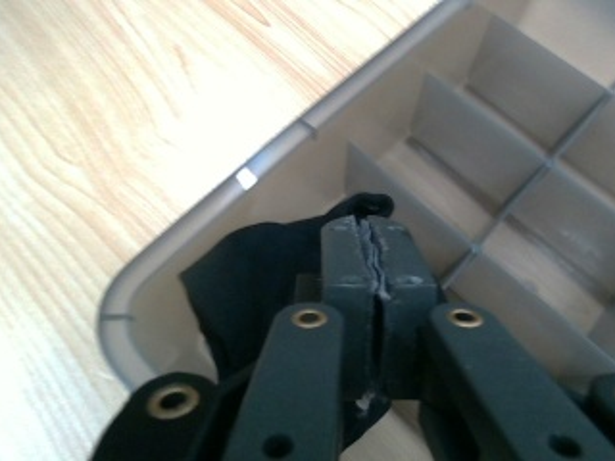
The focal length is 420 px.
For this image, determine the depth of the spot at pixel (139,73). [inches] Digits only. 10.5
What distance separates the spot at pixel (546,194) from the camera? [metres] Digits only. 0.220
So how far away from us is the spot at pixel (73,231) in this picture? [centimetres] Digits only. 22.9
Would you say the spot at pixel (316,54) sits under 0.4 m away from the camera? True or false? True
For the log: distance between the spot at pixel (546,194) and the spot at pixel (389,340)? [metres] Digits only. 0.187
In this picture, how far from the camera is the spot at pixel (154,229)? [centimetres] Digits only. 22.9
